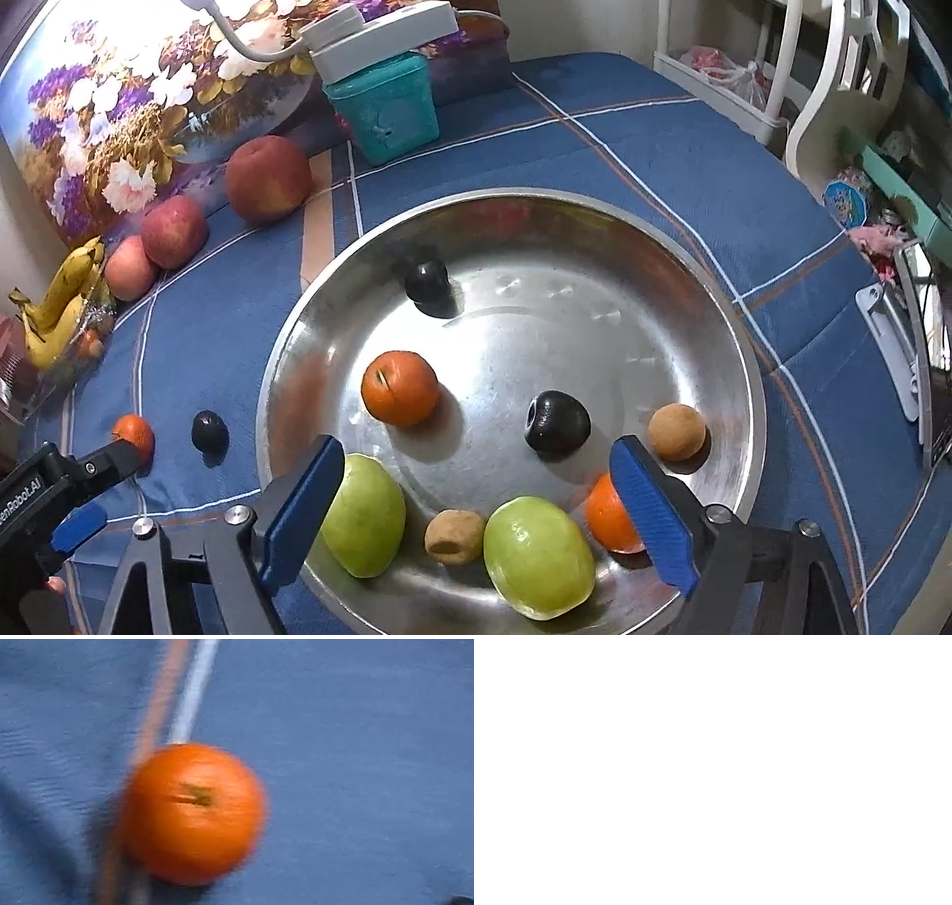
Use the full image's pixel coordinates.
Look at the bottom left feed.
[INFO] the loose orange at pixel column 193, row 825 est. width: 0.039 m.
[INFO] depth reading for the loose orange at pixel column 193, row 825: 0.138 m.
